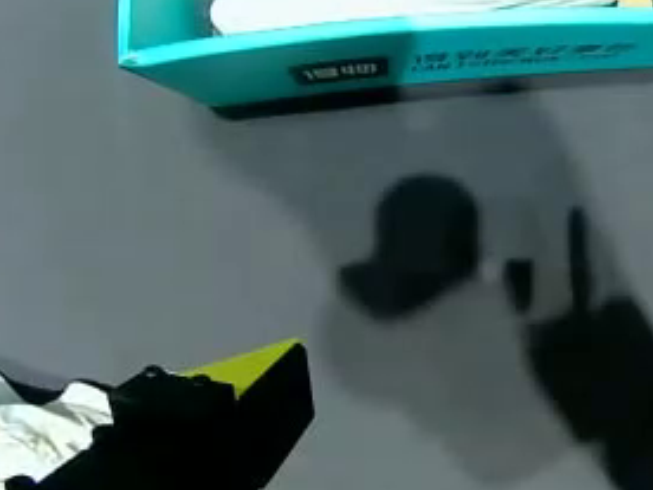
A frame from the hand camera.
Checking: how far is the spot at (569, 339) from my camera right now? Reply in plain English.
=> Maybe 13.8in.
Say the depth of the spot at (512, 39). Reply in plain English.
=> Looks like 8.7in.
Distance between the spot at (308, 465) and the spot at (493, 297) please
Reply in plain English.
=> Close to 8.1in.
Estimate, in the real 3D scene, the distance from the spot at (639, 3) to the spot at (569, 339). Reply in plain English.
=> About 10.9in.
Give the depth of the spot at (472, 36) relative to the camera. Reply in plain English.
=> 8.5in, roughly.
How far from the camera would you say the spot at (384, 467) is? Reply in plain English.
=> That's 15.0in.
The spot at (639, 3) is how far from the camera? Reply in plain English.
=> The spot at (639, 3) sits about 11.9in away.
Estimate, in the real 3D scene, the distance from the spot at (512, 39) to the spot at (384, 467). Reply in plain English.
=> approx 13.0in
